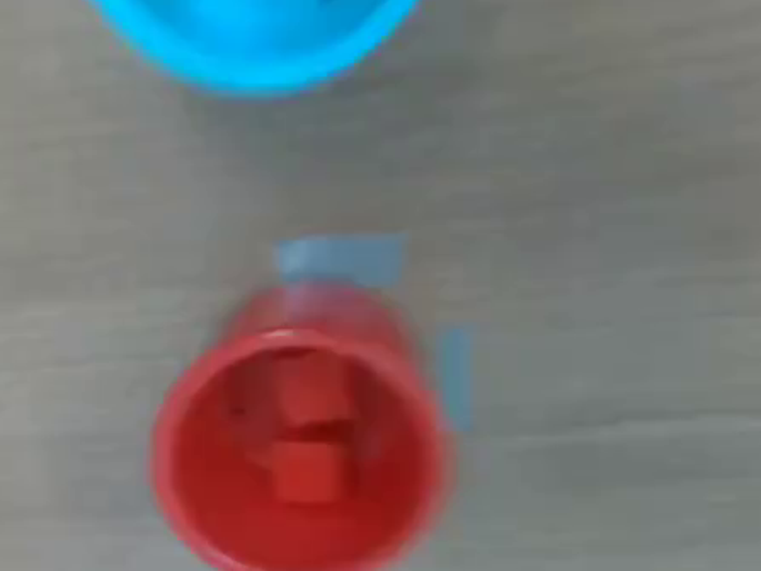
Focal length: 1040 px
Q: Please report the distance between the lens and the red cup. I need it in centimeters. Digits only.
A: 38.0
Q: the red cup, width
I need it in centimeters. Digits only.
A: 9.4
